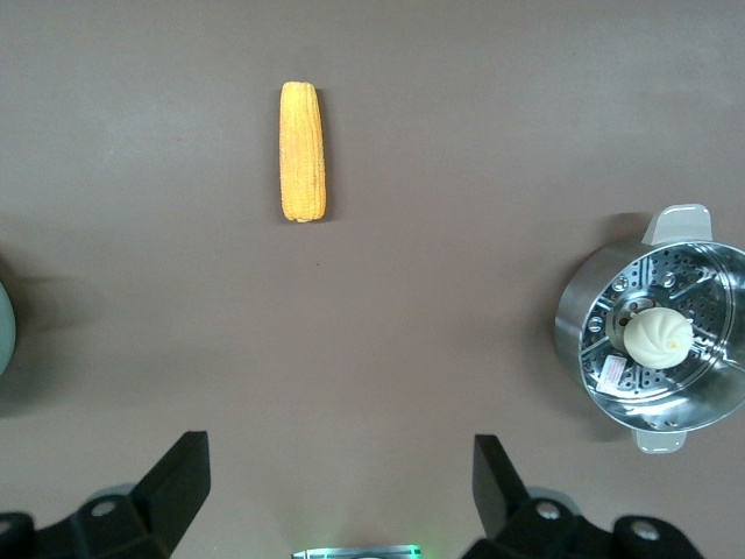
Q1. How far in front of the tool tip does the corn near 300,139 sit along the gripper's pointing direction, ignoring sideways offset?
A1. The corn near 300,139: 360 millimetres.

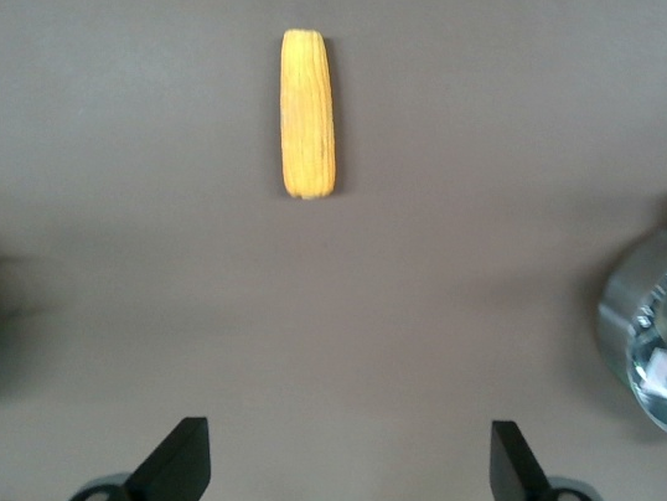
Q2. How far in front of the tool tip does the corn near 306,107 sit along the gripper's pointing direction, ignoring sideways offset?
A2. The corn near 306,107: 303 millimetres.

